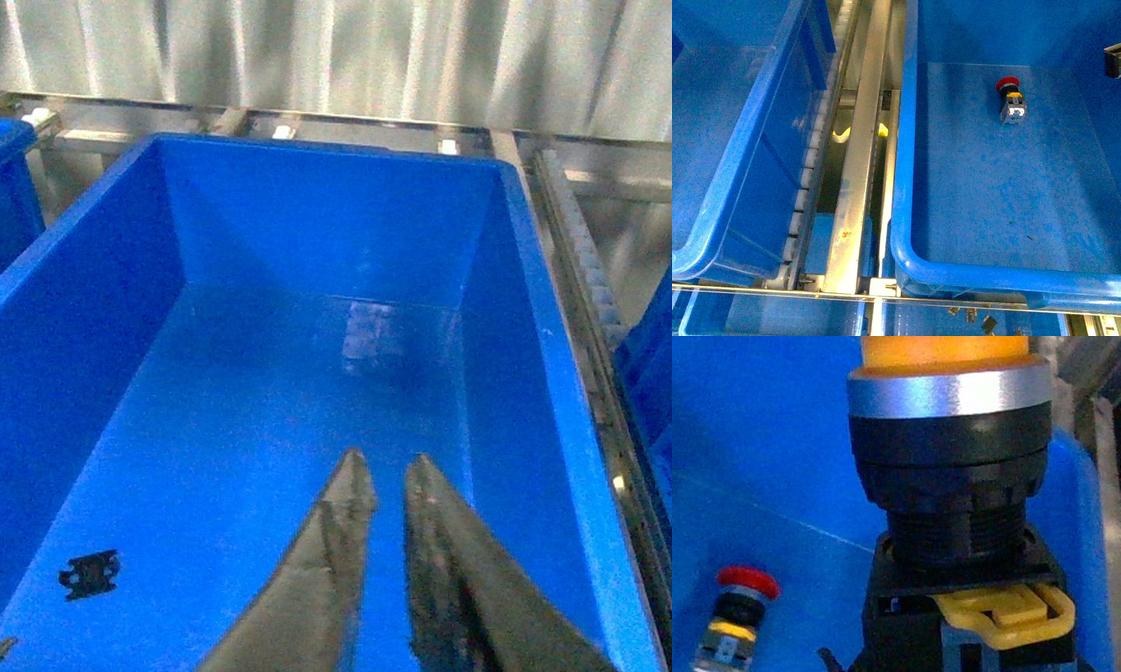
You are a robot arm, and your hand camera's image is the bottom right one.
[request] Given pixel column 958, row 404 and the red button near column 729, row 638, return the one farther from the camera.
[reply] The red button near column 729, row 638 is further away.
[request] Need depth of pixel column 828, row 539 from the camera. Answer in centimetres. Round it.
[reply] Close to 41 centimetres.
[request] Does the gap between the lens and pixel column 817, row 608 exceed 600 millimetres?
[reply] no
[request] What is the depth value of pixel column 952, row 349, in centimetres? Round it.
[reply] 7 centimetres or so.
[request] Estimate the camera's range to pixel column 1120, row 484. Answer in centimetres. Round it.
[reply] Roughly 70 centimetres from the viewpoint.
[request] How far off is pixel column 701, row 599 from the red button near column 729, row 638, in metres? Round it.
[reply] I'd say 0.04 metres.
